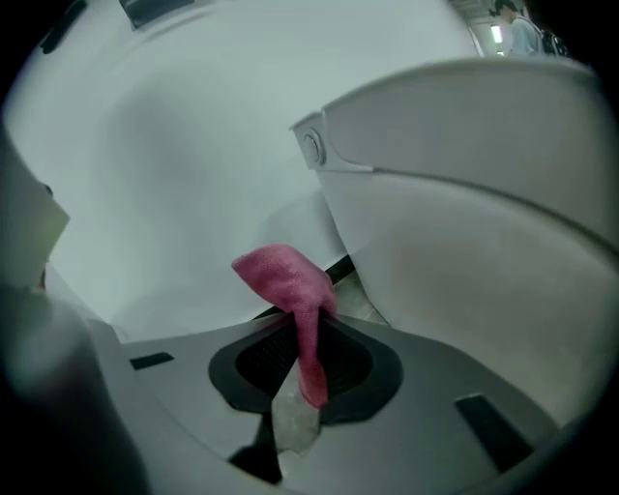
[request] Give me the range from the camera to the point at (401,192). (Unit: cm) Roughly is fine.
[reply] 11 cm
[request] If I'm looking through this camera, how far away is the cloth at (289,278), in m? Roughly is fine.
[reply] 0.10 m
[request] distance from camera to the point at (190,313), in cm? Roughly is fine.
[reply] 36 cm
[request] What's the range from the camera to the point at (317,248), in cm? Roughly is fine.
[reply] 47 cm
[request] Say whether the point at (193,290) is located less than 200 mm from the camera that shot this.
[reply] nope
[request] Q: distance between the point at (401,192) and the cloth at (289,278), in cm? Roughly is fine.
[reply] 12 cm
